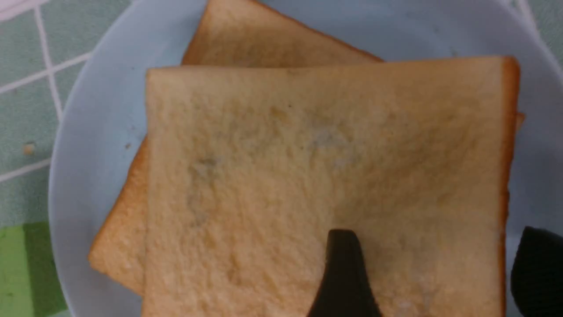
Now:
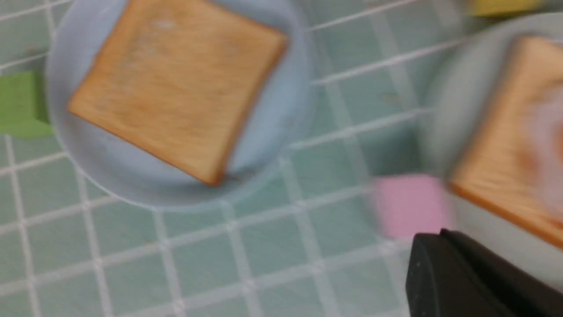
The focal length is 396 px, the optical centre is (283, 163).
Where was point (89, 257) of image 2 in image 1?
out of view
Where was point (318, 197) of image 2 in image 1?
out of view
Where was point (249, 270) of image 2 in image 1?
out of view
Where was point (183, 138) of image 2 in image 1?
out of view
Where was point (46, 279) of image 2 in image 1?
out of view
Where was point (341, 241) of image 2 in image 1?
out of view
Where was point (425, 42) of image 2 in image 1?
out of view
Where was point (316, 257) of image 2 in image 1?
out of view
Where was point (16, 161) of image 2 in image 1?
out of view
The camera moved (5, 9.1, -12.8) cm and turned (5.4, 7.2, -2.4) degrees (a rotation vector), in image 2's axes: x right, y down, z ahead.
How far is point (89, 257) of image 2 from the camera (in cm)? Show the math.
Match in image 1: out of view, so can't triangulate
Depth by eye ≈ 27.3 cm
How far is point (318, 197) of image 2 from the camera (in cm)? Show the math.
Match in image 1: out of view, so can't triangulate
Depth by eye ≈ 26.8 cm
